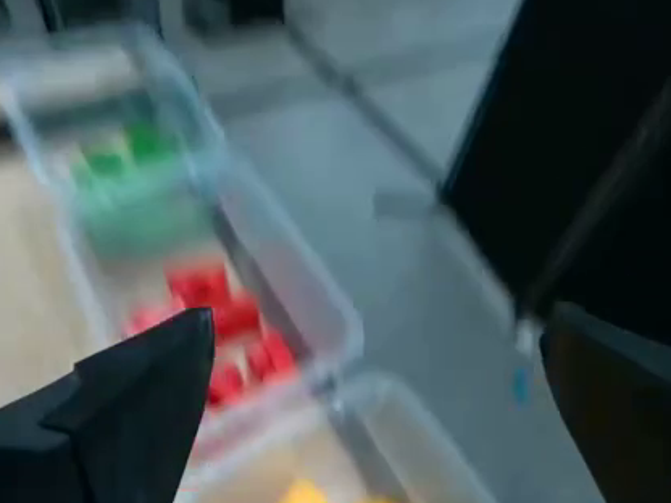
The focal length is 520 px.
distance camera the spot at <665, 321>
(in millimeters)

1361

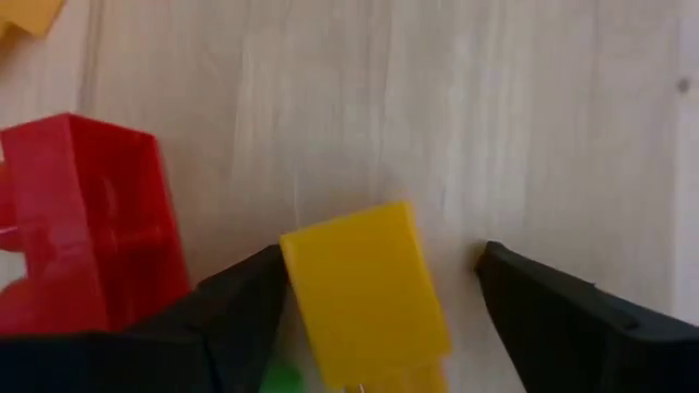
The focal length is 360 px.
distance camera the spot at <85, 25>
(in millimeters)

110

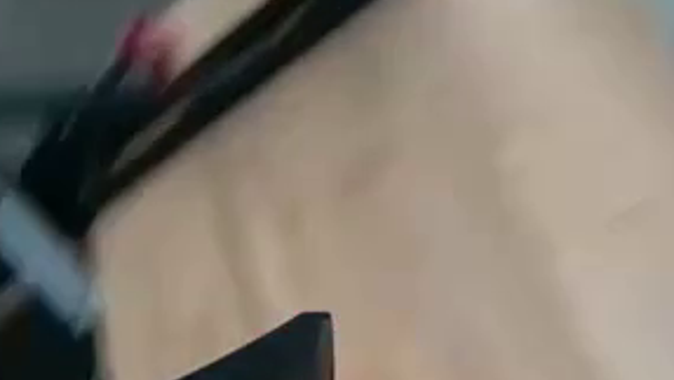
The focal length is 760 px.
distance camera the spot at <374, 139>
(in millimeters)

650

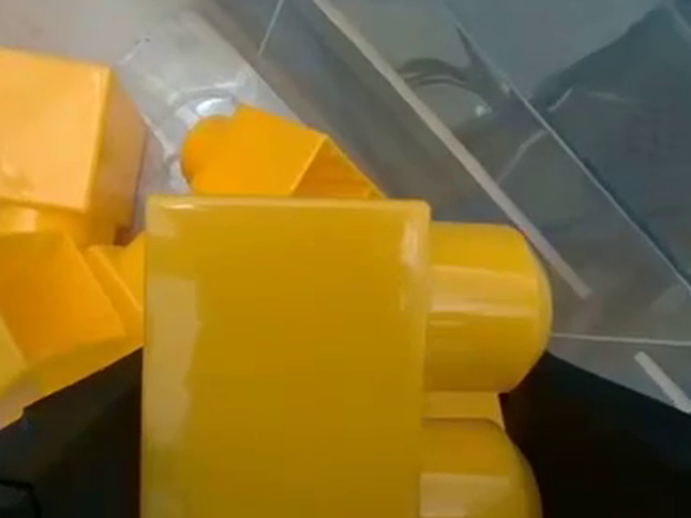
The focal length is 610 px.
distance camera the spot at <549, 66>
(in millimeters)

235

